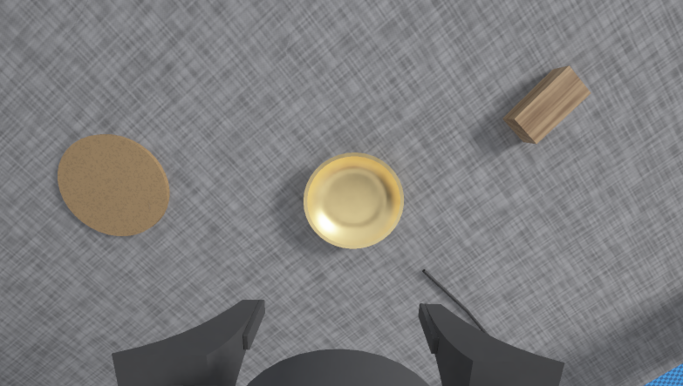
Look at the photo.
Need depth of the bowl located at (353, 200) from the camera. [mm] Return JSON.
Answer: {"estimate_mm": 241}
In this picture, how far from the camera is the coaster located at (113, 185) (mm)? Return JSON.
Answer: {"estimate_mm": 239}
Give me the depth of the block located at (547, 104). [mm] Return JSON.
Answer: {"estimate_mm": 208}
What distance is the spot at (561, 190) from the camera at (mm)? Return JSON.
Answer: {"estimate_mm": 242}
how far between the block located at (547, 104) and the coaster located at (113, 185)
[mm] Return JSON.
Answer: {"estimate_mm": 345}
